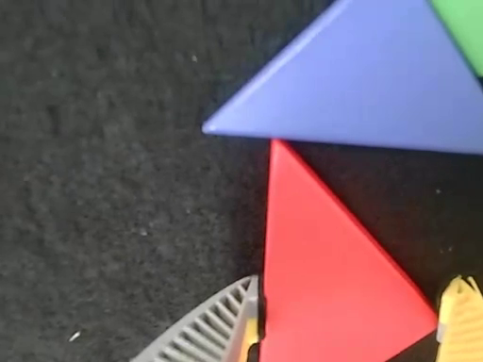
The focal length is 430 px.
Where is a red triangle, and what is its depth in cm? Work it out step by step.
Pixel: (344, 310)
Edges: (264, 289), (422, 297)
Apparent span = √((422 − 264)² + (297 − 289)²) = 158 px
Real span ≈ 4.1 cm
Distance from the camera = focal length × real span / apparent span = 430 × 4.1 / 158 = 11.2 cm
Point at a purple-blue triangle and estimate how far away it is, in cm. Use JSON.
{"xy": [375, 74], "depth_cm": 8.5}
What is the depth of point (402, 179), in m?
0.101
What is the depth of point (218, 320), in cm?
10.1
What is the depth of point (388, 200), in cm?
10.4
